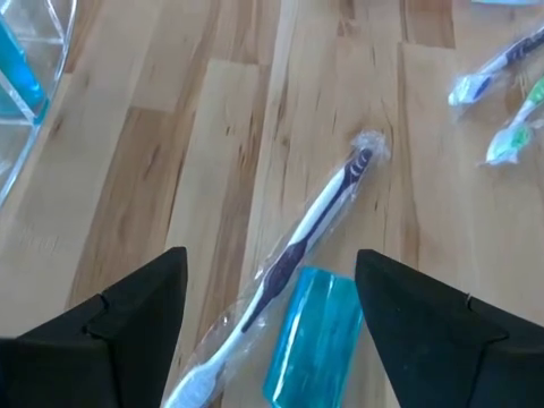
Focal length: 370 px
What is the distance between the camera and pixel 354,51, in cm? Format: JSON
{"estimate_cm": 27.1}
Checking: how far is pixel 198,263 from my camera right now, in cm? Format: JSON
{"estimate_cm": 19.6}
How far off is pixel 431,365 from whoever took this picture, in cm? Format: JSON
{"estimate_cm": 7.4}
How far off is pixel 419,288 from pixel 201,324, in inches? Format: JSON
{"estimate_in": 5.1}
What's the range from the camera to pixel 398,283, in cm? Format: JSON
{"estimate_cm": 8.4}
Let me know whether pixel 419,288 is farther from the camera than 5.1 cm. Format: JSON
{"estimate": true}
